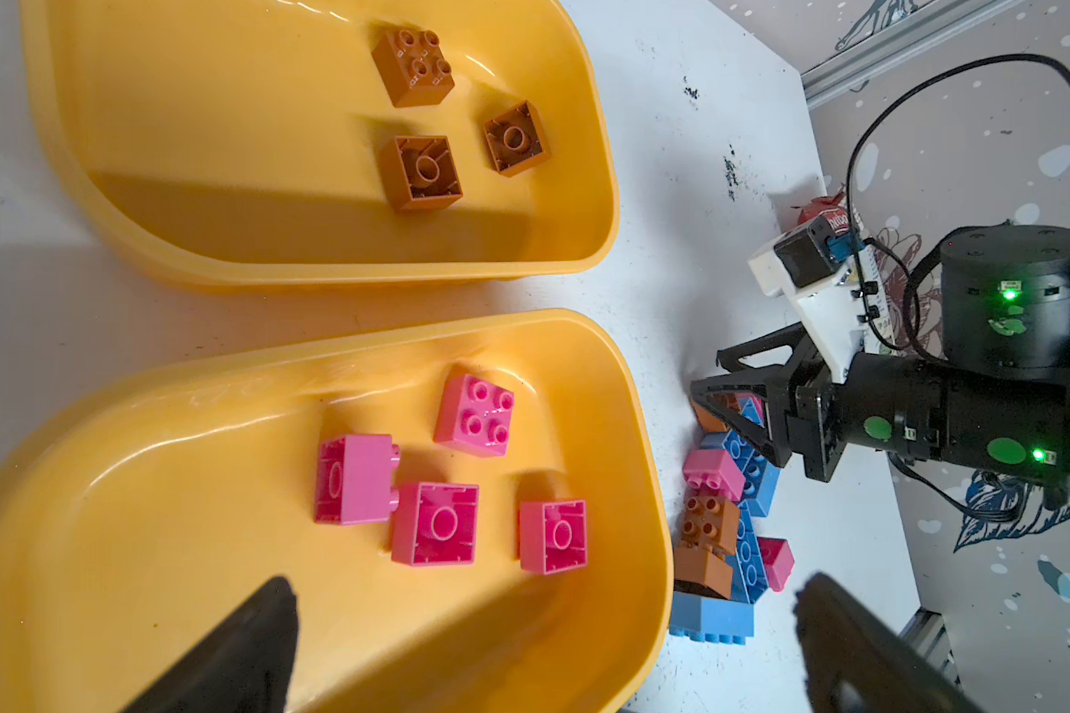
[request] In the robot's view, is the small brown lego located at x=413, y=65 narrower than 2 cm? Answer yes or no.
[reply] No.
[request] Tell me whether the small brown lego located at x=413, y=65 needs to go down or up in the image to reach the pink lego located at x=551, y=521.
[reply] Down.
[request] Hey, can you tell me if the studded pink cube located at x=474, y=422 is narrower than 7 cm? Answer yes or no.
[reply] Yes.
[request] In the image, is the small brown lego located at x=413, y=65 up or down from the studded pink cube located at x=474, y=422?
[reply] Up.
